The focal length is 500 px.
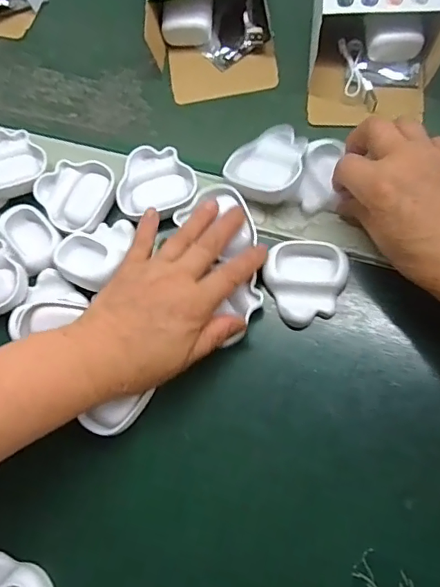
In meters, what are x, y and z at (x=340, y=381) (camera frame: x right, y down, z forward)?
(0.085, 0.063, 0.353)

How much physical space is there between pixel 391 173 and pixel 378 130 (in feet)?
0.127

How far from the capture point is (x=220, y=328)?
0.343 m

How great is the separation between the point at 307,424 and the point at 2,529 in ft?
0.729

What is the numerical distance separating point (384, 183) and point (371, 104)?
0.436ft

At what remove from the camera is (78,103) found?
466 mm

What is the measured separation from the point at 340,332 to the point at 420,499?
0.400 feet

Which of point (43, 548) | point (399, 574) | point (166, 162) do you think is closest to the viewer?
point (399, 574)

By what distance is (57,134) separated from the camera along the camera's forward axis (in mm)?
449

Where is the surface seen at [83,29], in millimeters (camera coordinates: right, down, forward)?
(-139, -267, 525)

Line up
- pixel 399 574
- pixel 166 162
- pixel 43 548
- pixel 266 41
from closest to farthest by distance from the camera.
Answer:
pixel 399 574, pixel 43 548, pixel 166 162, pixel 266 41

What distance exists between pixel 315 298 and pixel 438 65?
214 millimetres

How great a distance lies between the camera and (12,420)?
283 mm

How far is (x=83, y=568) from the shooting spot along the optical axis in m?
0.333

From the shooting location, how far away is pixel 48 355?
1.014 ft

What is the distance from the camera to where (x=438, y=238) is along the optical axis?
0.308 metres

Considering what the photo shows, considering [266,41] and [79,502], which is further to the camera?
[266,41]

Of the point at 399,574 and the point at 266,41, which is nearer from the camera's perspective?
the point at 399,574

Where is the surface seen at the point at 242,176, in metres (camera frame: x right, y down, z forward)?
(0.017, -0.091, 0.401)

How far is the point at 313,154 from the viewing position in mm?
403

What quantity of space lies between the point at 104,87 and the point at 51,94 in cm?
5.0

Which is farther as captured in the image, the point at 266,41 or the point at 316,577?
the point at 266,41

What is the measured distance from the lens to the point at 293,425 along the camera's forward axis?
1.147 feet
